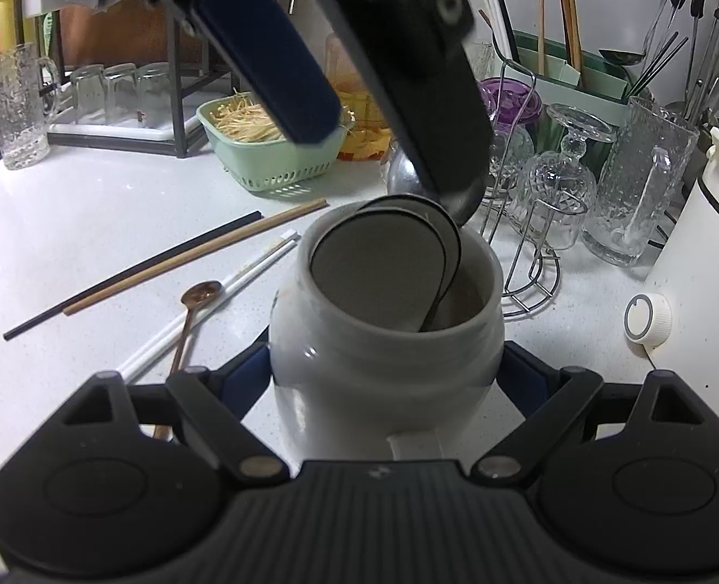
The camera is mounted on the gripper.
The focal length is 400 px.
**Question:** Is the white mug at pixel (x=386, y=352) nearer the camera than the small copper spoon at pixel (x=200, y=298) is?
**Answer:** yes

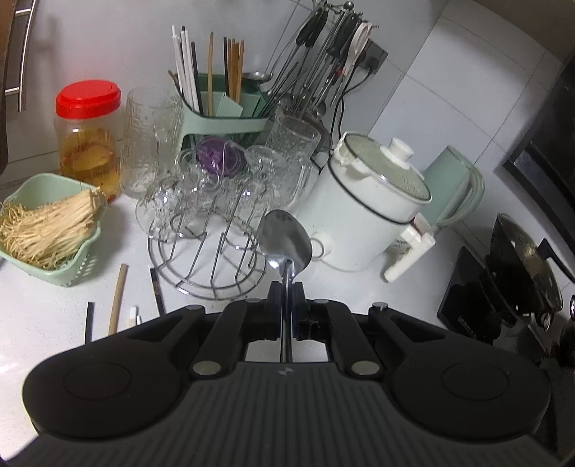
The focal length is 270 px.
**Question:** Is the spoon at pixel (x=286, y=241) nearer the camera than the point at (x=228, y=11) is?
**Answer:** yes

